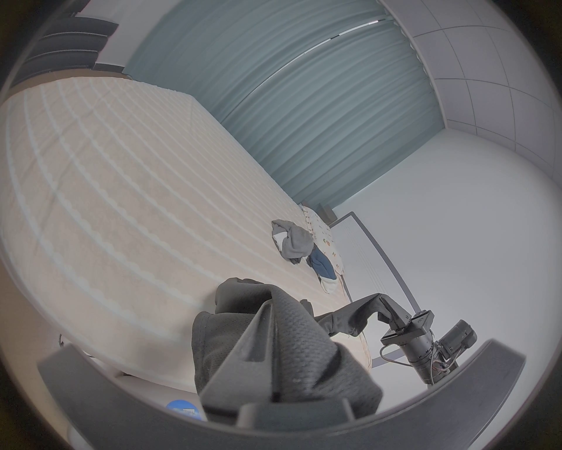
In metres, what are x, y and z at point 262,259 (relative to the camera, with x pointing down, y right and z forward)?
(0.124, -0.060, 0.526)

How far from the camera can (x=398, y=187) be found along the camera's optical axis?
1.440 meters

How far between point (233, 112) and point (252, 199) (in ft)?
3.839

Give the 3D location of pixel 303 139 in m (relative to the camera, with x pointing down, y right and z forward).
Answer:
(-0.905, 0.249, 1.476)

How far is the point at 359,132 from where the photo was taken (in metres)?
1.429

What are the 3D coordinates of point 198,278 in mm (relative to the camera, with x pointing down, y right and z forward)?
(115, -173, 290)

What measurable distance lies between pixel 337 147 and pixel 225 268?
1.709 meters

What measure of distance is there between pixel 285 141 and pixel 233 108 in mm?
637

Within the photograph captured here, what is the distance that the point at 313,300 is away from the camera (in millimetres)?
645

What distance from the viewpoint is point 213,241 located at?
388mm

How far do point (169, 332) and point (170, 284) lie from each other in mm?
86

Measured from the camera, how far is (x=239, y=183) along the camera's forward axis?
73.1cm

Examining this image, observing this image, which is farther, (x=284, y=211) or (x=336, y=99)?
(x=336, y=99)

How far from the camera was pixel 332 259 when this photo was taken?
118.2 centimetres

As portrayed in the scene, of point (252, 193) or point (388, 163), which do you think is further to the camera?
point (388, 163)

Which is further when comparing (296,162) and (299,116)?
(296,162)

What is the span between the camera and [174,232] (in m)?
0.297

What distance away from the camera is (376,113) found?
1.285 m

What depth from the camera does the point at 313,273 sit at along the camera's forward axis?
33.03 inches

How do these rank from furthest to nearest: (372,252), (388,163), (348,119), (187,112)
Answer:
(388,163), (348,119), (372,252), (187,112)

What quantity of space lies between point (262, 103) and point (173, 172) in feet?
4.450

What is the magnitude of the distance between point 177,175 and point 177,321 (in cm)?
39.7

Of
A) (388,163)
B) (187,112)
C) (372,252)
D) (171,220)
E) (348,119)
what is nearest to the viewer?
(171,220)
